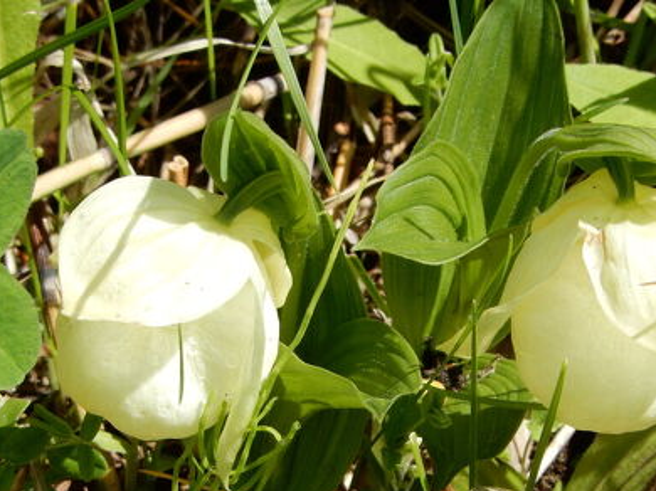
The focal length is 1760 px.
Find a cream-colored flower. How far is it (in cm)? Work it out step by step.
Pixel: (167, 311)
Endpoints: (140, 177), (221, 473)
Span in pixels = sqrt((221 - 140)^2 + (473 - 177)^2) = 307 px
True span: about 4.7 cm
Depth = focal length * true span / span in pixels = 1760 * 4.7 / 307 = 26.9 cm
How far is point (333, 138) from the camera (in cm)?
40.7
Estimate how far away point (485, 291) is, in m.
0.312
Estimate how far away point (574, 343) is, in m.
0.283
